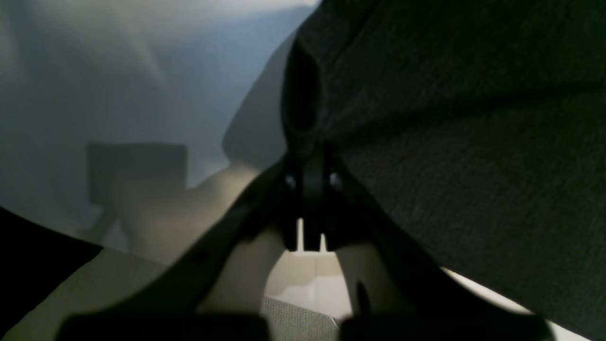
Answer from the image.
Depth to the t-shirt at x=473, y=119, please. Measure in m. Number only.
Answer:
0.131
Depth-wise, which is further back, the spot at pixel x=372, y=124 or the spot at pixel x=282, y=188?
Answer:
spot at pixel x=372, y=124
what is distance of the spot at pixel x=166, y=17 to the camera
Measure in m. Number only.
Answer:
0.117
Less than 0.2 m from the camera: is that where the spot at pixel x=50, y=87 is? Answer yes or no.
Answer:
yes
